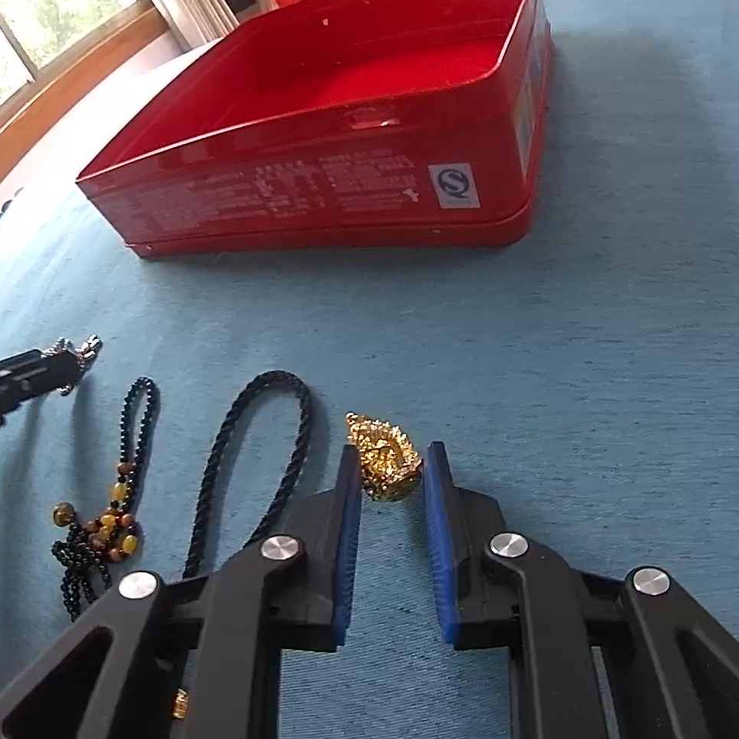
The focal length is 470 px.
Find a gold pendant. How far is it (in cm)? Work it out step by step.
Pixel: (383, 457)
Edges: (375, 418), (399, 499)
Apparent size = √((399 - 375)² + (499 - 418)²) = 84 px
Actual size ≈ 2.5 cm
Depth = focal length × actual size / apparent size = 470 × 2.5 / 84 = 14.0 cm
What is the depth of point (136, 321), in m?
0.23
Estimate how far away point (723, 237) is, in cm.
13.9
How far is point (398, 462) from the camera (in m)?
0.13
